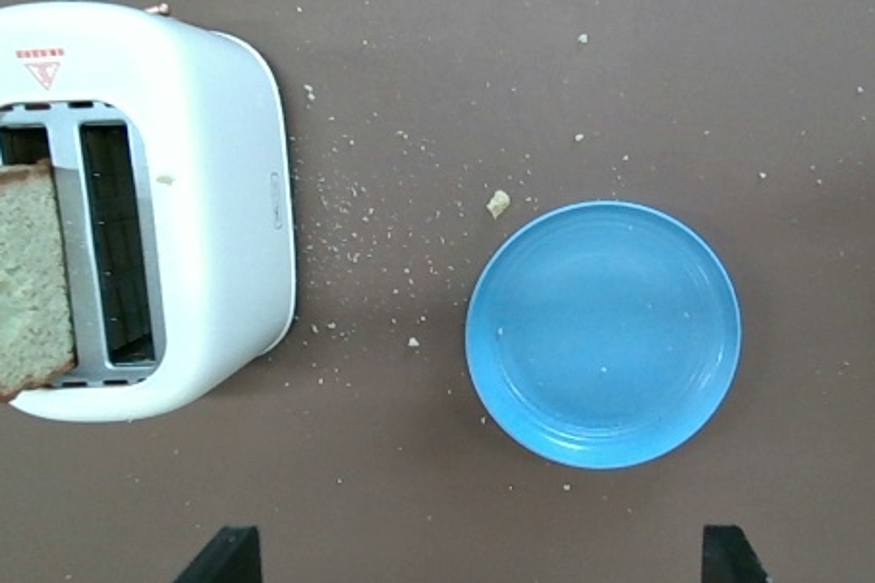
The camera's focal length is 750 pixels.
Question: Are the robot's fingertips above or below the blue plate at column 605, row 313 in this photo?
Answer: below

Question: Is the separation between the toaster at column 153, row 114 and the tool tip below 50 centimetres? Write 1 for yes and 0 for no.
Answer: 1

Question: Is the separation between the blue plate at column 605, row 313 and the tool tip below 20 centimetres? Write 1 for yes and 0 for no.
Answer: 0

